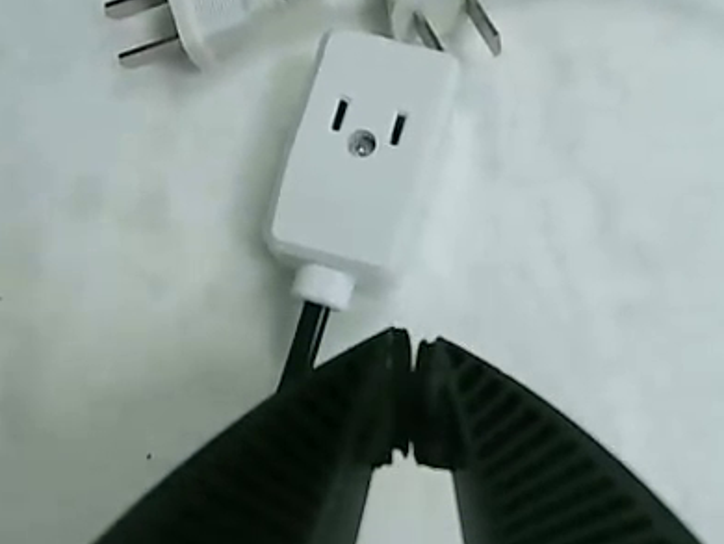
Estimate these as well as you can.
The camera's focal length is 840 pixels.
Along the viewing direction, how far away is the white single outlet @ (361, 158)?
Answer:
~0.164 meters
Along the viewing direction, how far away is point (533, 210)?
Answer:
~0.180 meters
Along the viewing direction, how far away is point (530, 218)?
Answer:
~0.180 meters
